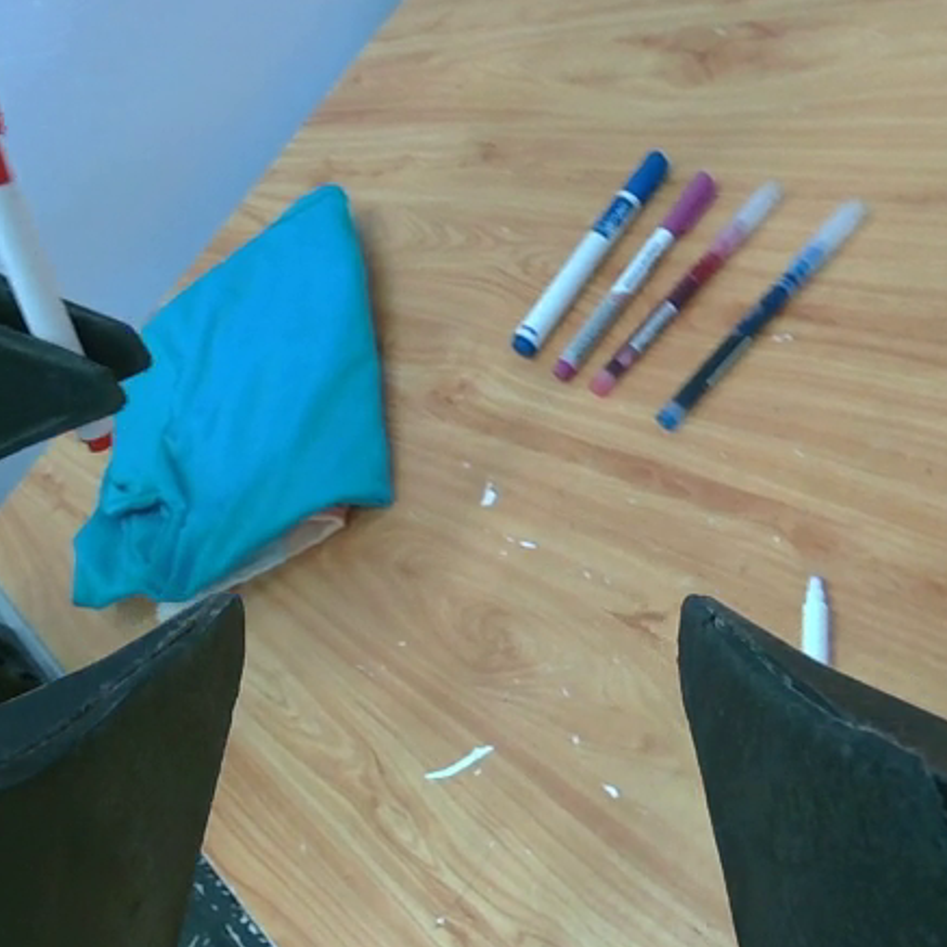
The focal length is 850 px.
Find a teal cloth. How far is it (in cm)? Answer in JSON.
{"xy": [252, 421], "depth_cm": 54.1}
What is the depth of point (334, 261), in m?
0.58
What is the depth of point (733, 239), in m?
0.43
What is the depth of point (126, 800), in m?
0.10
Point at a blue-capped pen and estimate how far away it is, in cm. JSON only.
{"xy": [642, 183], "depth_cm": 48.0}
